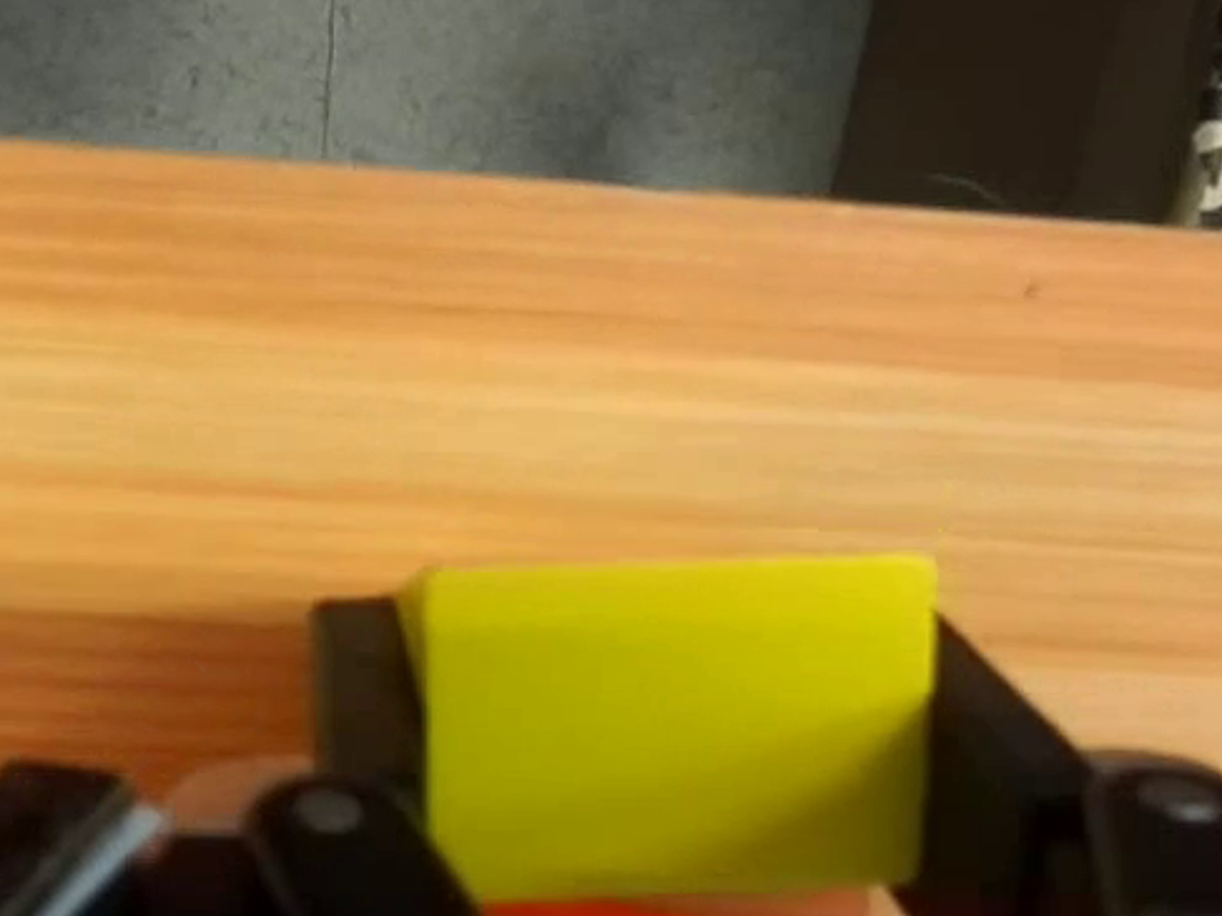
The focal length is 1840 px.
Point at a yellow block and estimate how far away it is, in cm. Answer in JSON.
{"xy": [678, 729], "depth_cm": 15.0}
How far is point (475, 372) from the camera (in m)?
0.19
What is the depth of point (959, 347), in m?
0.19
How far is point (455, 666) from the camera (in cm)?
14.8
